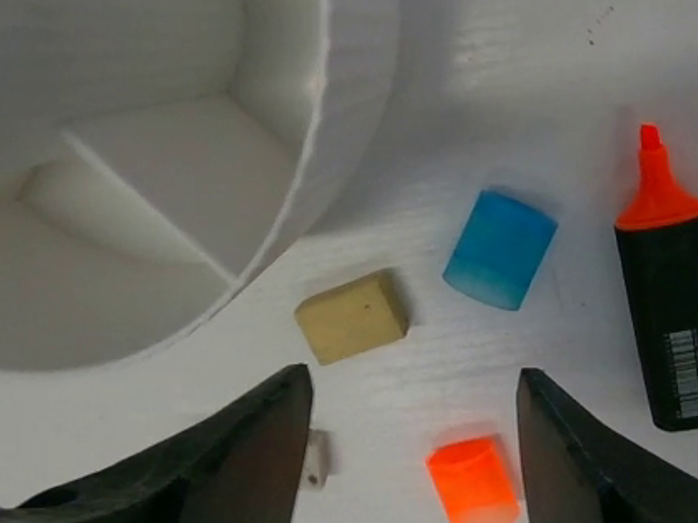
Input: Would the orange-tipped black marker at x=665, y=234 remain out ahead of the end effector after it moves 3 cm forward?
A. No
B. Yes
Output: B. Yes
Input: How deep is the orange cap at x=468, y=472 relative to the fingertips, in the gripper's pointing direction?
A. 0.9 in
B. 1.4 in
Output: A. 0.9 in
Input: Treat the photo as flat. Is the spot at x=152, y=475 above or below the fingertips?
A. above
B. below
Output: B. below
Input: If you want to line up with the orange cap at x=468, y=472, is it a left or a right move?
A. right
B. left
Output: A. right
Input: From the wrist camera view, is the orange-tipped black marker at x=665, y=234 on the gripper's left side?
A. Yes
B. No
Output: B. No
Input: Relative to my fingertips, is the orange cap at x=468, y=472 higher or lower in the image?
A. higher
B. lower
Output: B. lower
